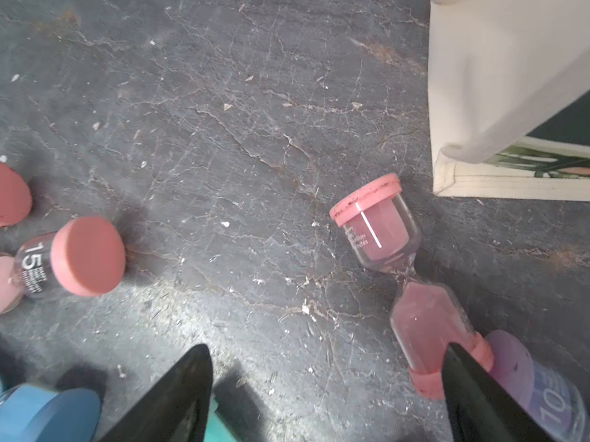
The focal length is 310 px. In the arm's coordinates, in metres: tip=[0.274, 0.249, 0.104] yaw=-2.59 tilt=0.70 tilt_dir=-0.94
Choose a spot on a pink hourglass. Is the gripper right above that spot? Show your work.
Pink hourglass: pixel (373, 218)
Going straight down, the gripper lands at: (340, 323)
Error right in the picture ≈ 0.018 m
Error up in the picture ≈ 0.052 m
Picture right, in the arm's axes = (cos(yaw), sin(yaw)) = (cos(-2.59), sin(-2.59)) = (-0.852, -0.524)
Picture up, in the arm's axes = (-sin(yaw), cos(yaw)) = (0.524, -0.852)
Move = error right × picture right + error up × picture up = 0.018 × (-0.852, -0.524) + 0.052 × (0.524, -0.852) = (0.012, -0.054) m
Target = tip + move = (0.274, 0.249) + (0.012, -0.054) = (0.286, 0.195) m
Length of the move = √(0.012² + (-0.054)²) = 0.055 m
Lined up (within 0.02 m)? 0.055 ≥ 0.02, so no
